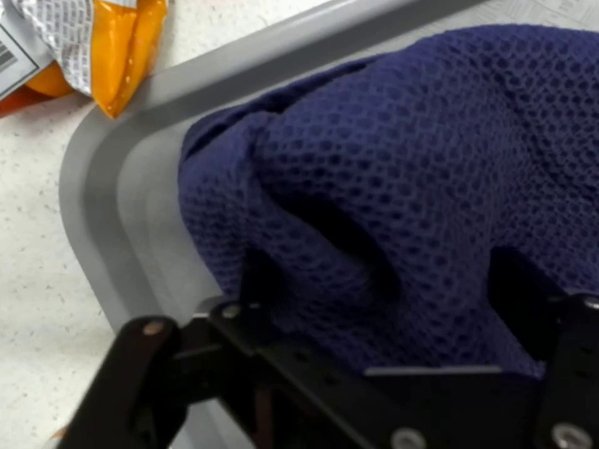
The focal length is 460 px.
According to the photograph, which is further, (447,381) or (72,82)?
(72,82)

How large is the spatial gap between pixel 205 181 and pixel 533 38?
0.115 meters

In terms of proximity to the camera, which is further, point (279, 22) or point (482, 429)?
point (279, 22)

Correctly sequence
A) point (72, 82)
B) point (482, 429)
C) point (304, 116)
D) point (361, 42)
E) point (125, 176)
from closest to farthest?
point (482, 429) → point (304, 116) → point (72, 82) → point (361, 42) → point (125, 176)

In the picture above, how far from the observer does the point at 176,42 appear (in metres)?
0.196

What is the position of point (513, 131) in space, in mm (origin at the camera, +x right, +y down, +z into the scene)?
(74, -32, 158)

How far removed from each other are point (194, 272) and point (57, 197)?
0.077m

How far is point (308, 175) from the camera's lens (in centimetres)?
12.9

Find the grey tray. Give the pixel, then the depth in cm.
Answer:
(100,188), 20.9 cm

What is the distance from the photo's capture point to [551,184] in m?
0.177

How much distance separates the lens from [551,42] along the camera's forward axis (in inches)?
5.85

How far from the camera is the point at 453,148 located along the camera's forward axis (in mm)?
133

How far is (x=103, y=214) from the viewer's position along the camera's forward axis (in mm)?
213

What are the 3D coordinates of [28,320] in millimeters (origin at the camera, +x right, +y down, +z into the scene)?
(-147, 52, 246)

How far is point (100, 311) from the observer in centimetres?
23.9

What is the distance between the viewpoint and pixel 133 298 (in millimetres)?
221

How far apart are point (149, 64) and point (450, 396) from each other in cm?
16.0

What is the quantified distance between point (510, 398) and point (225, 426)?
0.196m
